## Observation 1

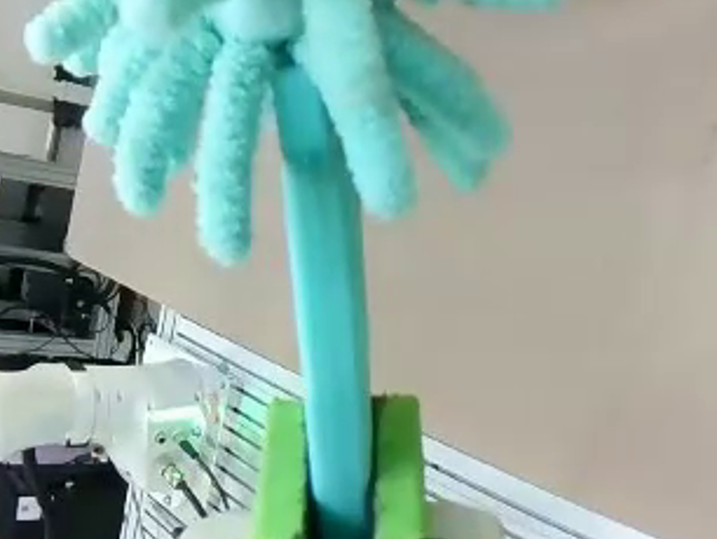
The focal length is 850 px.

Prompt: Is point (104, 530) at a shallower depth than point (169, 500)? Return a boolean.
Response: False

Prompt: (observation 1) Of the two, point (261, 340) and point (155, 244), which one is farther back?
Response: Point (155, 244)

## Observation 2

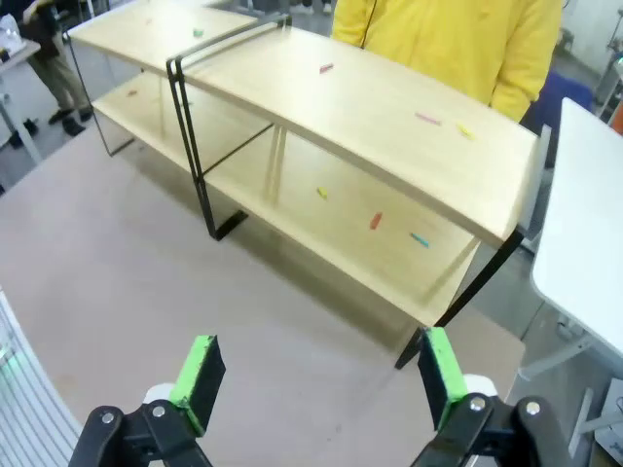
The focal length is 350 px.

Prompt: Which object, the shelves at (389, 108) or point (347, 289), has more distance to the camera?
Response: Point (347, 289)

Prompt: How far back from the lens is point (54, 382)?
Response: 17.9 inches

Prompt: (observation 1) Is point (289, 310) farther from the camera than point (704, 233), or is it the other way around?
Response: Point (289, 310)

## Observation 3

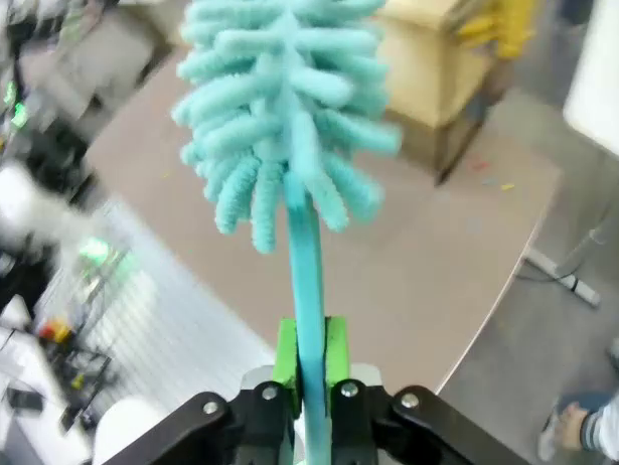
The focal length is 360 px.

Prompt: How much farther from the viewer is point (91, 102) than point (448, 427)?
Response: 108.6 inches

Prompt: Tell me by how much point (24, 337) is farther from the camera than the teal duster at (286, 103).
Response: 29.6 inches

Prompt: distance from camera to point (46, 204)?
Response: 31.1 inches

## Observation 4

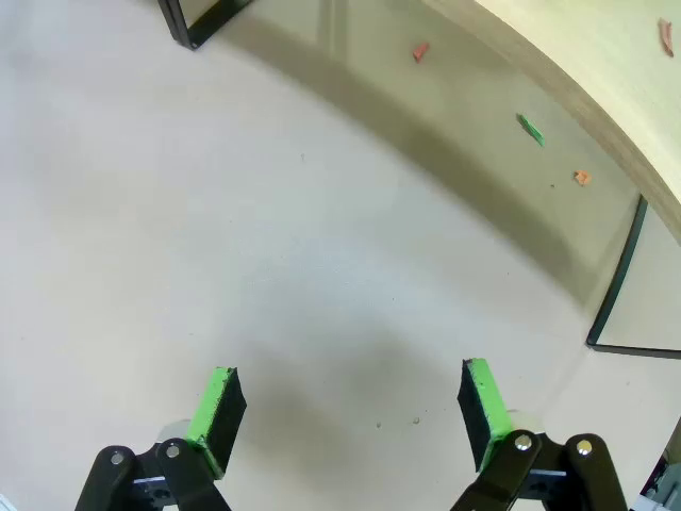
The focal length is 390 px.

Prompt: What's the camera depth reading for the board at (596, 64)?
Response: 4.0 inches

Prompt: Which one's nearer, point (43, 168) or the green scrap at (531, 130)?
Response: Point (43, 168)

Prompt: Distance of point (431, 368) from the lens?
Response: 9.8 inches

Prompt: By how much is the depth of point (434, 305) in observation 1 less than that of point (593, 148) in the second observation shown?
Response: 9.8 inches

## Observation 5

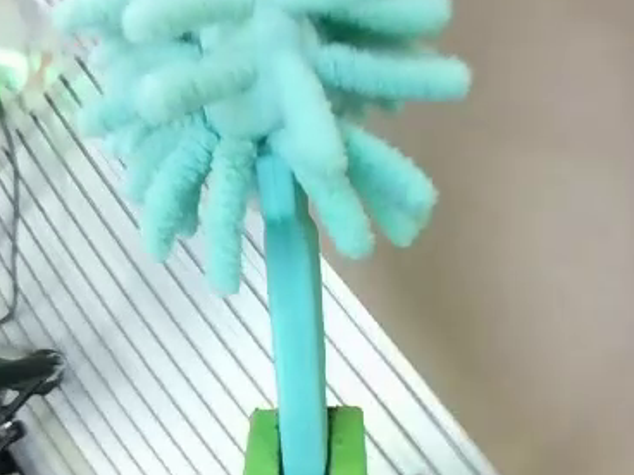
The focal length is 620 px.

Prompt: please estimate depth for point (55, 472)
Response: 26.6 inches

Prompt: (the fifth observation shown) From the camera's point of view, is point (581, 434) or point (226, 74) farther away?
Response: Point (581, 434)

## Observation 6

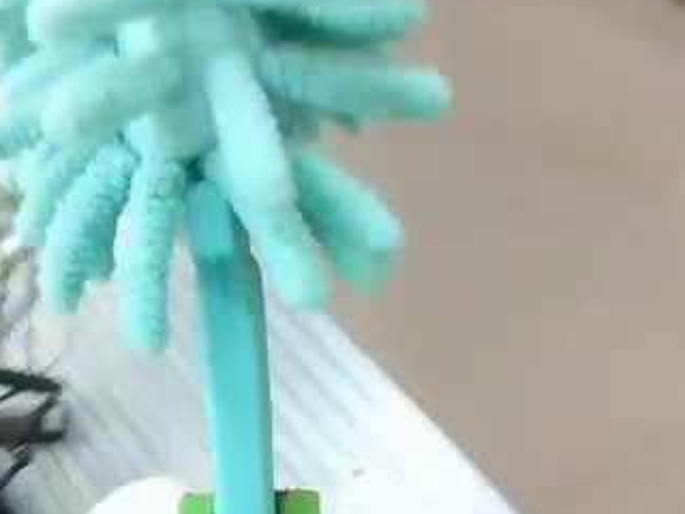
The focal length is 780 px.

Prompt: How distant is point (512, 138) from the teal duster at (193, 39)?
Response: 24.3 inches

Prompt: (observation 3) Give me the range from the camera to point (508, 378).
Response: 45.0 inches

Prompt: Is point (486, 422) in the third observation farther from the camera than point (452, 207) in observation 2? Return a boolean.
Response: True

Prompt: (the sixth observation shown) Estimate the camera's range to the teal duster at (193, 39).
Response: 3.7 inches

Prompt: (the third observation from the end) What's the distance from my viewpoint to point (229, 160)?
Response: 9.7 inches

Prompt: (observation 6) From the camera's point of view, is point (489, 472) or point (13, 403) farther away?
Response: Point (13, 403)

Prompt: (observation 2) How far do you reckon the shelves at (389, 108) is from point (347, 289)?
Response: 13.5 inches

